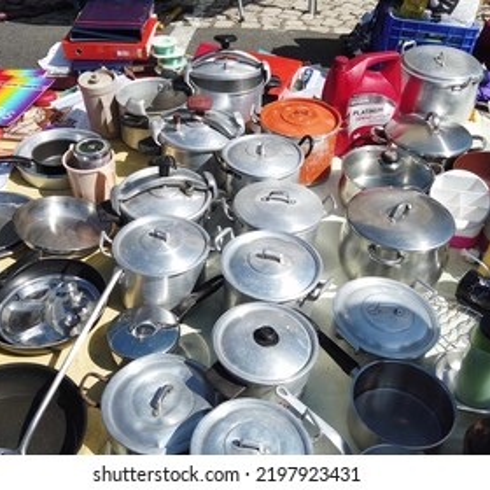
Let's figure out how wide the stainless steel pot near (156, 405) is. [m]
About 0.19 m, judging by the image.
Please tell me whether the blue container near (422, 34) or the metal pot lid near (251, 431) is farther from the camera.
Looks like the blue container.
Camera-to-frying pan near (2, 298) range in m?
It's about 1.45 m away.
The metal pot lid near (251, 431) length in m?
About 0.18 m, I think.
